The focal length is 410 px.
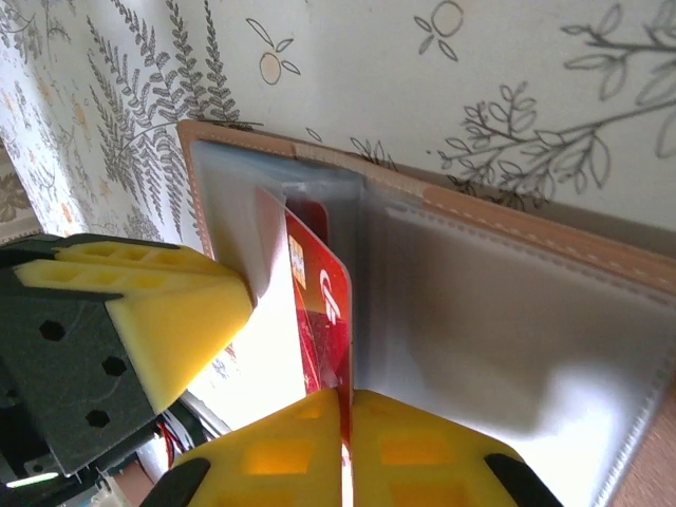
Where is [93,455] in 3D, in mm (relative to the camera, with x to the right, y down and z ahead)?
(-71, 58, 117)

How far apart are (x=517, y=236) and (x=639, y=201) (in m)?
0.02

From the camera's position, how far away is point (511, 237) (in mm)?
76

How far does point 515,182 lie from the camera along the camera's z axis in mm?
74

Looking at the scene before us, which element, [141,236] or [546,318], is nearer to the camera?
[546,318]

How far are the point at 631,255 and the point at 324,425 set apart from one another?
5.8 centimetres

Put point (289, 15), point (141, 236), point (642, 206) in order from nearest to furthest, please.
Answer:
point (642, 206)
point (289, 15)
point (141, 236)

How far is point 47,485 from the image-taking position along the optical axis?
304 millimetres

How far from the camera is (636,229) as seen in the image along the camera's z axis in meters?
0.06

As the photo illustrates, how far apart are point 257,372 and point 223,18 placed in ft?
0.45

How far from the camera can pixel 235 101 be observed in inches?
4.87

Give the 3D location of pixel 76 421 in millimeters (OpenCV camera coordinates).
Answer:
(-73, 47, 113)

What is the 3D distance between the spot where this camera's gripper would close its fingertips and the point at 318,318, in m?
0.02

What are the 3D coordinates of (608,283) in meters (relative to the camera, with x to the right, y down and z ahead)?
(0.044, 0.005, 0.068)

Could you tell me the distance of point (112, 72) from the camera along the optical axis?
0.18m

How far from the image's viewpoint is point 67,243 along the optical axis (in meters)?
0.14

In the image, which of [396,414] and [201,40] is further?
[201,40]

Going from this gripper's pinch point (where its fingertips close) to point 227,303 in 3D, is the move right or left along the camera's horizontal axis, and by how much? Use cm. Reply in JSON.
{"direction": "left", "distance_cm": 3.6}

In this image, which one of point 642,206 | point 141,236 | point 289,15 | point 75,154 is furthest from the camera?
point 75,154

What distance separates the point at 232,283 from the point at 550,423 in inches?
3.69

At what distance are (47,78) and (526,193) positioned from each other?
29.1cm

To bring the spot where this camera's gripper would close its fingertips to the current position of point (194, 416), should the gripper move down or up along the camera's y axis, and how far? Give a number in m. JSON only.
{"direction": "down", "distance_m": 0.092}

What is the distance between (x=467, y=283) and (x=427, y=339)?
0.02m

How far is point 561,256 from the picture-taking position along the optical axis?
71 mm

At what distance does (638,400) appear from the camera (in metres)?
0.07

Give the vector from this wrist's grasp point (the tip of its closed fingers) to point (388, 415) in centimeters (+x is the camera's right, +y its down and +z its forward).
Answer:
(0.8, -0.5, -1.7)

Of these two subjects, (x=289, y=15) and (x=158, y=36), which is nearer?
(x=289, y=15)
